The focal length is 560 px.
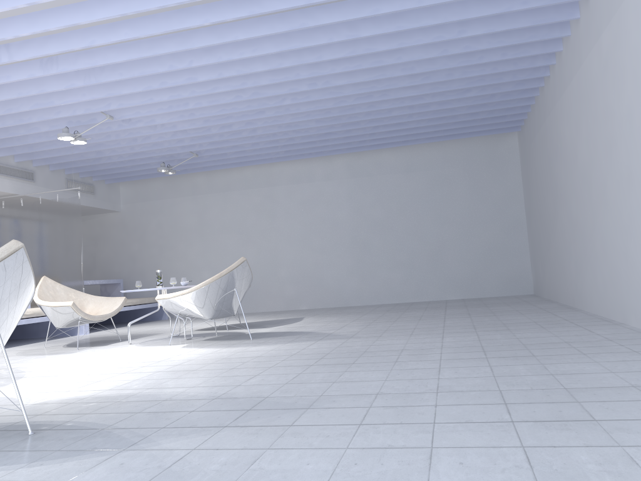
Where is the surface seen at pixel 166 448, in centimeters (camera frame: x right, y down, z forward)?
(-50, 68, 180)

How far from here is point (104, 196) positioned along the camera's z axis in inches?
385

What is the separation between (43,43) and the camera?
4.43m

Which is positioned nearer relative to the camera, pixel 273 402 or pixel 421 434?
pixel 421 434

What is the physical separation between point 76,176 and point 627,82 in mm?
8101

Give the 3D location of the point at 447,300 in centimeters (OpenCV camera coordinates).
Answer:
(195, 93, 855)

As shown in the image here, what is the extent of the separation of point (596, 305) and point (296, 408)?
364 cm

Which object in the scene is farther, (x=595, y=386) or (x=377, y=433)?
(x=595, y=386)

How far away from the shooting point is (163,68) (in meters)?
4.96

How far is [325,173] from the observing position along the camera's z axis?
938 cm

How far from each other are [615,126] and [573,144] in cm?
127

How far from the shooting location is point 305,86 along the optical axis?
575 cm

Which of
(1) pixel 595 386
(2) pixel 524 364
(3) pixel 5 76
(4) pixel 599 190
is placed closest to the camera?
(1) pixel 595 386

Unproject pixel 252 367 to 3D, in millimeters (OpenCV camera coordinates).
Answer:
(-415, 775, 3396)

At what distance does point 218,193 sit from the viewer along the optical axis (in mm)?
9802

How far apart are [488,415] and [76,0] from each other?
4.81 m

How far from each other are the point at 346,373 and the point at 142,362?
5.89 ft

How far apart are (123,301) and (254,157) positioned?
3606mm

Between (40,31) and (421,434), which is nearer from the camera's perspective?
(421,434)

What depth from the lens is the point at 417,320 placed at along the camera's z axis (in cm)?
567

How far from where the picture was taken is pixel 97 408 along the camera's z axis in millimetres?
2526

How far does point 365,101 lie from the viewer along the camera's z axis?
632 centimetres

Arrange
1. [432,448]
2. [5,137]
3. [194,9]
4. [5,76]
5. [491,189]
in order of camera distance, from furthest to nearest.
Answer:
[491,189], [5,137], [5,76], [194,9], [432,448]
